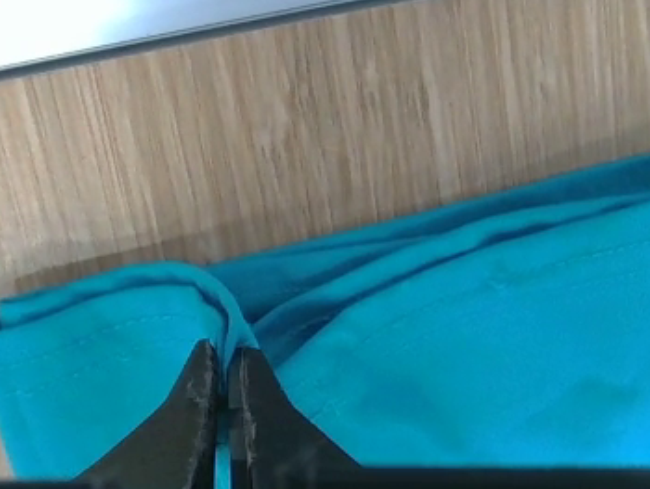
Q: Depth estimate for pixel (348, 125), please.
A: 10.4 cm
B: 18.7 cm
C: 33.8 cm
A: B: 18.7 cm
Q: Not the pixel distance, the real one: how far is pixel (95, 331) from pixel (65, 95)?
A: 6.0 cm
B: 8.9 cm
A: A: 6.0 cm
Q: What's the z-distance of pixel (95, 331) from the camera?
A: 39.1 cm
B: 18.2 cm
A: B: 18.2 cm
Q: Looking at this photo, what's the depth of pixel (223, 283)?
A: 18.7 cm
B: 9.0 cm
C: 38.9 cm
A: A: 18.7 cm
